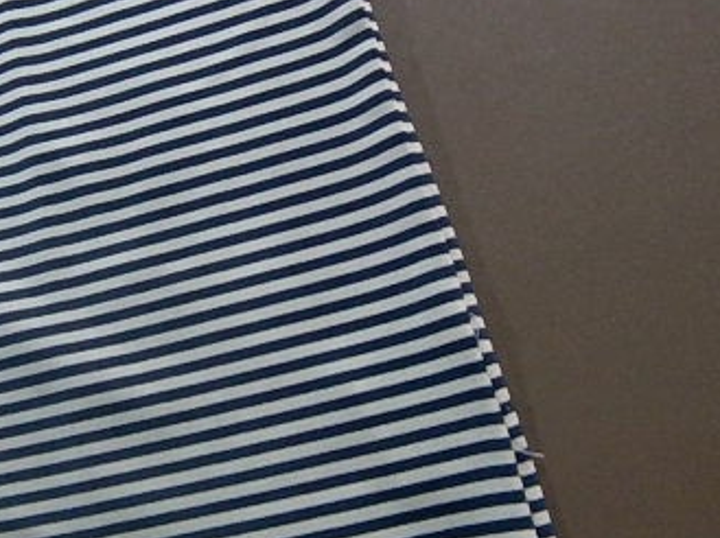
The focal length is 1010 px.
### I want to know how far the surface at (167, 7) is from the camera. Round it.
30 centimetres

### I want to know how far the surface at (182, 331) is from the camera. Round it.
28 centimetres

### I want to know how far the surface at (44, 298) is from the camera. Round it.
29 centimetres

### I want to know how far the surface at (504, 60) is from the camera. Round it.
28 centimetres

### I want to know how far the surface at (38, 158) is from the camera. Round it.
29 centimetres

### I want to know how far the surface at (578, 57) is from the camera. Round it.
27 centimetres

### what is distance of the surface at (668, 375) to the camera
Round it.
26 centimetres

